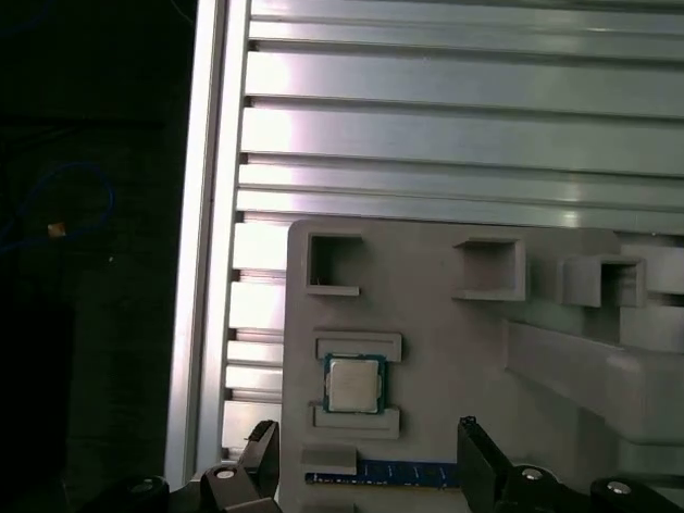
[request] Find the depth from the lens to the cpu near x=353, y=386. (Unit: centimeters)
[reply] 26.5
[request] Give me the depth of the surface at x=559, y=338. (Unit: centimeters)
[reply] 20.6
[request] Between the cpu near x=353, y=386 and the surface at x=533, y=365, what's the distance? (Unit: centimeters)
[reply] 10.5
